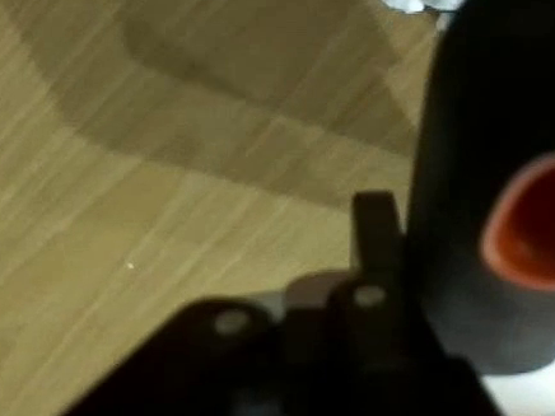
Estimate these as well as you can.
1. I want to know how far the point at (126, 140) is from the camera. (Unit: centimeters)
41.3
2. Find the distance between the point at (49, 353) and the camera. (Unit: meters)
0.485
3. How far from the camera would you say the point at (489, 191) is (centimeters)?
10.2
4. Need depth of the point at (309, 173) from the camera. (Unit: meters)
0.396
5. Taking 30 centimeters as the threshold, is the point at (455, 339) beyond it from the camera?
No.
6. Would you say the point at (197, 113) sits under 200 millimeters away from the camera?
No.
